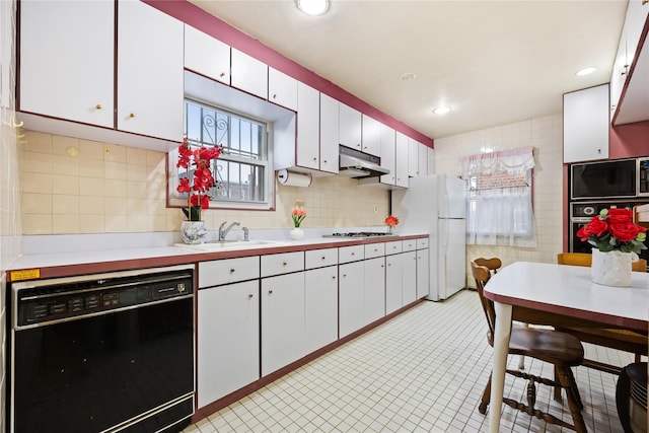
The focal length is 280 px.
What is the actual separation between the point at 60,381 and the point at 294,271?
1.29 meters

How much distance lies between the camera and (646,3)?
1.46 metres

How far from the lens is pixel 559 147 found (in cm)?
373

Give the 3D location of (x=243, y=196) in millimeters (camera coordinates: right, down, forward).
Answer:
(-724, -182, 2521)

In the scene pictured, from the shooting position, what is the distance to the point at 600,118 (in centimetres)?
296

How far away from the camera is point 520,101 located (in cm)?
338

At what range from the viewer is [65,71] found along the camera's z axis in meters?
1.35

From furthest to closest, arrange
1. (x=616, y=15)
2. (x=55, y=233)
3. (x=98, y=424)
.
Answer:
(x=616, y=15)
(x=55, y=233)
(x=98, y=424)

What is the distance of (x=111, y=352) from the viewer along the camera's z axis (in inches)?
49.7

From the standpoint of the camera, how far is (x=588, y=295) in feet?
4.05

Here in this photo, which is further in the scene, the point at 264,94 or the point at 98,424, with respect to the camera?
the point at 264,94

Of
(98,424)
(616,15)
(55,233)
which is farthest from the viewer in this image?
(616,15)

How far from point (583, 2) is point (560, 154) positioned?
8.02ft

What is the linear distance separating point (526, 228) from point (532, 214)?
0.21 metres

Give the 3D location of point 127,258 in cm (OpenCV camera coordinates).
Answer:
(-94, 20, 134)

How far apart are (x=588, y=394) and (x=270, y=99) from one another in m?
3.02

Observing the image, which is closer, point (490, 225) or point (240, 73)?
point (240, 73)

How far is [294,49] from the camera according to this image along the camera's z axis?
2352 mm

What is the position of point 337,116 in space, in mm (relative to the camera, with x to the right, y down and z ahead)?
(131, -1036, 2896)

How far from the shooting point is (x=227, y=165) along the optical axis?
95.4 inches

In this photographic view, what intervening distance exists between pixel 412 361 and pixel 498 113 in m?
3.34

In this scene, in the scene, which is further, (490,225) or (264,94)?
(490,225)

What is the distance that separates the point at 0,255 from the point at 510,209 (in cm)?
486
